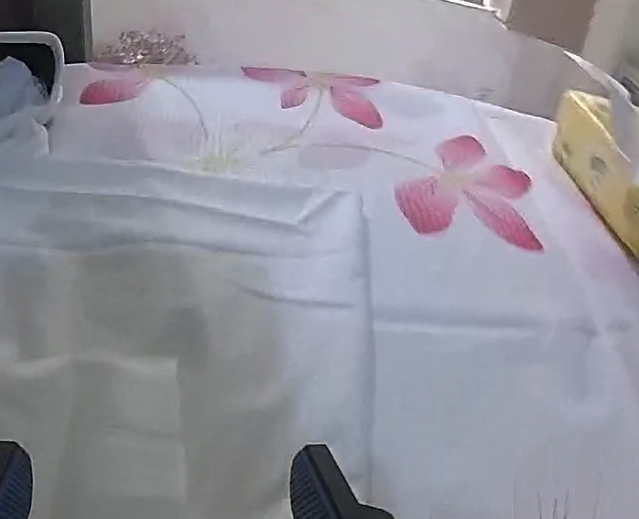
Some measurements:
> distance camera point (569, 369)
20.9 cm
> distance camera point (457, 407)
18.5 cm
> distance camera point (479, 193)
29.0 cm
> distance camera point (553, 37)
167.2 cm
